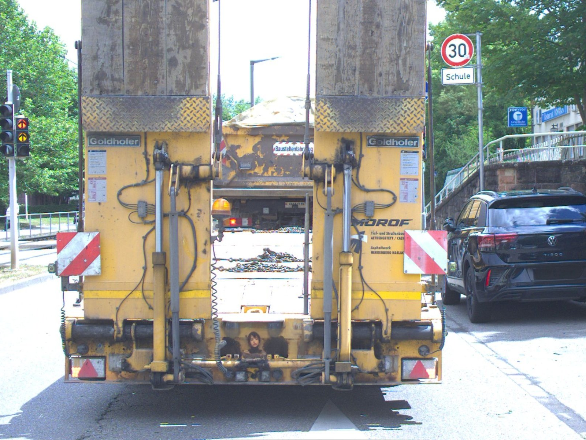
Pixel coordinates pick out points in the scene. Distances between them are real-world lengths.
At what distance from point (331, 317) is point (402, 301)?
475 millimetres

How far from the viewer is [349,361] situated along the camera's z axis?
808 cm

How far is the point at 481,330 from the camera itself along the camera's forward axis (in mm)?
14407

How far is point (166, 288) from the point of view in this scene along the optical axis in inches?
320

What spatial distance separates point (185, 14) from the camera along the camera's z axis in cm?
803

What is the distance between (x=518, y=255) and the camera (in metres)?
14.2

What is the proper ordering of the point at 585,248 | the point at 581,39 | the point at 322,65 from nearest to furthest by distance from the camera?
the point at 322,65 → the point at 585,248 → the point at 581,39

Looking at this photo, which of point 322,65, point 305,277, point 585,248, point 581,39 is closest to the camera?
point 322,65

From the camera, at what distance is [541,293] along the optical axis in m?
14.3

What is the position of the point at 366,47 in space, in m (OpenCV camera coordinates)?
(0.48, -1.11, 8.10)

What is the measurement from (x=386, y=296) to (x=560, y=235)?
688 centimetres

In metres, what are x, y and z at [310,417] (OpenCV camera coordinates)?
(0.12, 1.34, 8.59)

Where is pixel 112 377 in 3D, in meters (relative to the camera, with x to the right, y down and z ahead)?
(-1.21, 1.05, 8.46)

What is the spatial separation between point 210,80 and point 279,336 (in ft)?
5.78

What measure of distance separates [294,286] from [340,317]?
1140 millimetres

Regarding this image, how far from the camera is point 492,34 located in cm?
2612

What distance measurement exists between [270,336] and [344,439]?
0.95 meters

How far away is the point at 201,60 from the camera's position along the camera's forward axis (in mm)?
8058

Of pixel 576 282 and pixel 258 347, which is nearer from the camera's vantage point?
pixel 258 347

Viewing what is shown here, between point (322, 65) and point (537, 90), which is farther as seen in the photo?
point (537, 90)

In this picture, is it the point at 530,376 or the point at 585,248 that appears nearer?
the point at 530,376

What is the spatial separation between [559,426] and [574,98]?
1778 centimetres

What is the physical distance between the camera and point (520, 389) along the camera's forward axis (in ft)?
32.3
